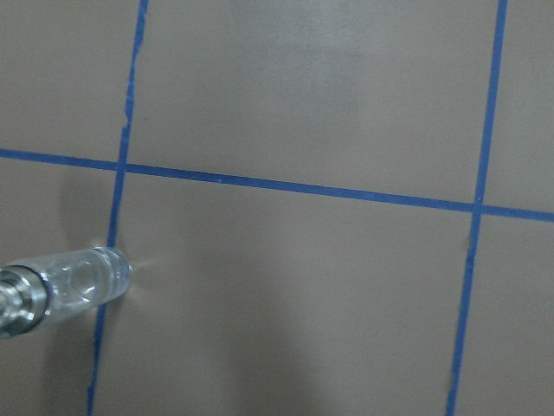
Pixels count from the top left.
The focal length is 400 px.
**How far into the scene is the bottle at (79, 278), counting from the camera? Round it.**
15 in

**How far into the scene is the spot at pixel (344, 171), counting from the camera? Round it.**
18 in

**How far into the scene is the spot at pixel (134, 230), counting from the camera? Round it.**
18 in

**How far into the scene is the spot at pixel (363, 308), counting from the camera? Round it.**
18 in

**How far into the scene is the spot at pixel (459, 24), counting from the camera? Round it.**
18 in

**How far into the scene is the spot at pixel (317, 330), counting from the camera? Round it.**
18 in

